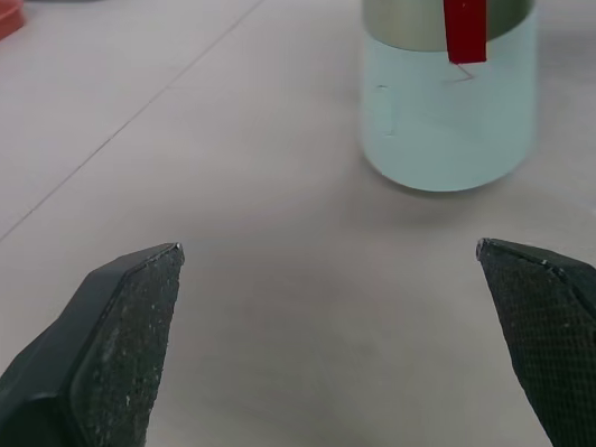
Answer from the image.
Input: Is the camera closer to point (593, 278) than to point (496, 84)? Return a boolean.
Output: true
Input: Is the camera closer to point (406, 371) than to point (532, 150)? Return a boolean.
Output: true
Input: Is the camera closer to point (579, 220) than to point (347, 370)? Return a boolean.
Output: false
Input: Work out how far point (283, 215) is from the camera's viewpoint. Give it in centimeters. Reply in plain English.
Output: Roughly 22.3 centimeters from the viewpoint.
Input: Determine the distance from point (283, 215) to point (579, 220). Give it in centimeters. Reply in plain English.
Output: approx 13.6 centimeters
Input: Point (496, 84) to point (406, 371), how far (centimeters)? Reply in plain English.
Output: Around 12.0 centimeters, point to point.
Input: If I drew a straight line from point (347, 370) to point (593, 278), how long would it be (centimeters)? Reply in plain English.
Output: Approximately 10.7 centimeters.
